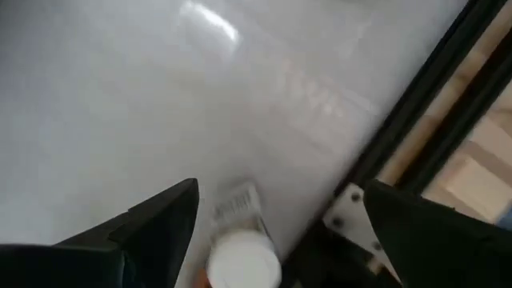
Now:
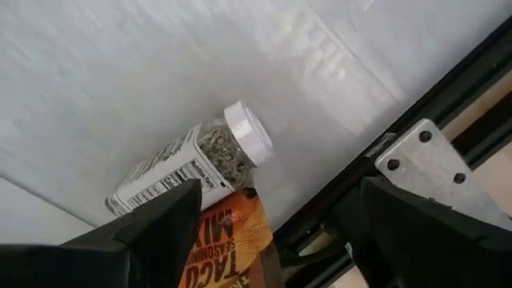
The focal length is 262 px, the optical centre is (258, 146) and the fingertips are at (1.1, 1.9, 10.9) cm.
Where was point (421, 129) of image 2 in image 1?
[351, 192]
